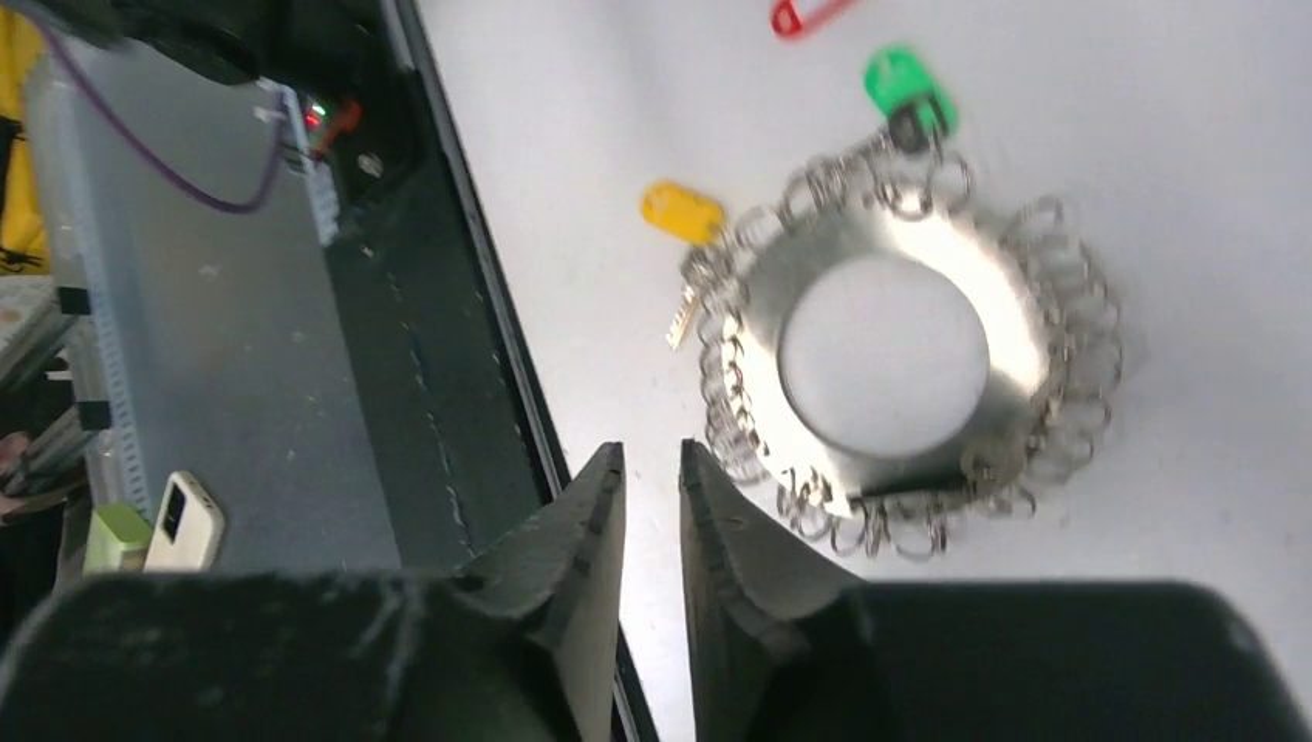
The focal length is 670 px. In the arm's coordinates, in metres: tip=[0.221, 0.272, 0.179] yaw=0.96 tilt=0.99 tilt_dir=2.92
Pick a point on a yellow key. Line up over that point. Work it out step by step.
Yellow key: pixel (681, 212)
Where the gripper would land: (845, 419)
Offset right in the image ~ -0.076 m
Offset up in the image ~ 0.098 m
Image right, in the arm's axes = (cos(yaw), sin(yaw)) = (cos(0.96), sin(0.96)) = (0.574, 0.819)
Image up, in the arm's axes = (-sin(yaw), cos(yaw)) = (-0.819, 0.574)
Move = offset right * image right + offset up * image up = -0.076 * (0.574, 0.819) + 0.098 * (-0.819, 0.574) = (-0.124, -0.006) m
Goal = tip + move = (0.221, 0.272) + (-0.124, -0.006) = (0.097, 0.266) m
Distance to move = sqrt((-0.124)**2 + (-0.006)**2) = 0.124 m
Already lined up (within 0.02 m)? 0.124 >= 0.02, so no
